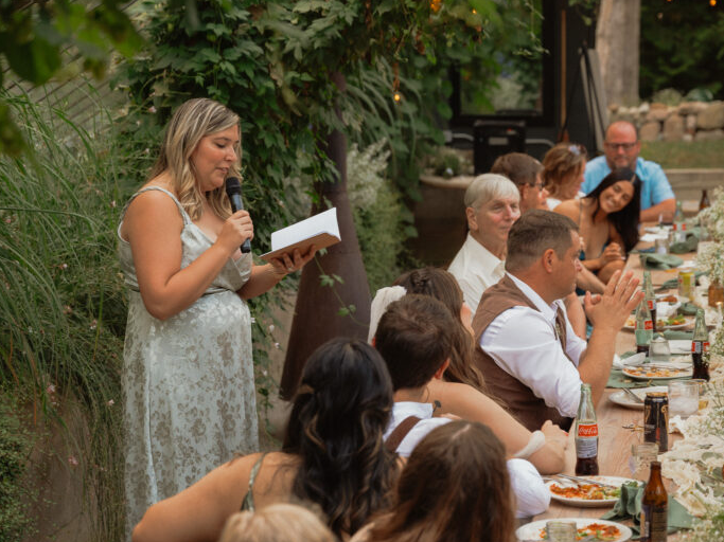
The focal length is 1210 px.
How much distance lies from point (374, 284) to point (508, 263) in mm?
4676

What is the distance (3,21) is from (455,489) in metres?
1.09

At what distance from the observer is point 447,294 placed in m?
3.65

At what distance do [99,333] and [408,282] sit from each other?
118 centimetres

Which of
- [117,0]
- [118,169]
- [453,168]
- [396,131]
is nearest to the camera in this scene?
[117,0]

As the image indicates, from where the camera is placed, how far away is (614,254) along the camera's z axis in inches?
262

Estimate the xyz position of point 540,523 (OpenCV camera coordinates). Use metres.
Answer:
(0.43, 0.60, 2.89)

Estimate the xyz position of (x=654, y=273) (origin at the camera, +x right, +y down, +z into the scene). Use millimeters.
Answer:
(1610, 15, 6632)

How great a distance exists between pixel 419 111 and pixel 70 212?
6867 millimetres

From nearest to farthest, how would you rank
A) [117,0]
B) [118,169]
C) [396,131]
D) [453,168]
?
1. [117,0]
2. [118,169]
3. [396,131]
4. [453,168]

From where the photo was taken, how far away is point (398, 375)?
9.49ft

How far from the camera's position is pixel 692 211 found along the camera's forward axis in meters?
11.5

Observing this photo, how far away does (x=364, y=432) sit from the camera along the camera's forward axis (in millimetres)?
2313

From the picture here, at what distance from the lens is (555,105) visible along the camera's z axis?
12355mm

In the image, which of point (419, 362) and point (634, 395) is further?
point (634, 395)

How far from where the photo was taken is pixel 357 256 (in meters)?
6.83

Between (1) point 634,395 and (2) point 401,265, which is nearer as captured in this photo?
(1) point 634,395

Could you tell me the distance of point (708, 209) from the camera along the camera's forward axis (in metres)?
8.08

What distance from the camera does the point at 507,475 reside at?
2.13m

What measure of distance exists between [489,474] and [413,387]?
2.78 ft

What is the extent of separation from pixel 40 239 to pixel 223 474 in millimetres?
1946

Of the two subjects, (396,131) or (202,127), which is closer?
(202,127)

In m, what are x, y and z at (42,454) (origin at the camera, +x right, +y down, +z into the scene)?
(-1.12, 0.64, 4.26)
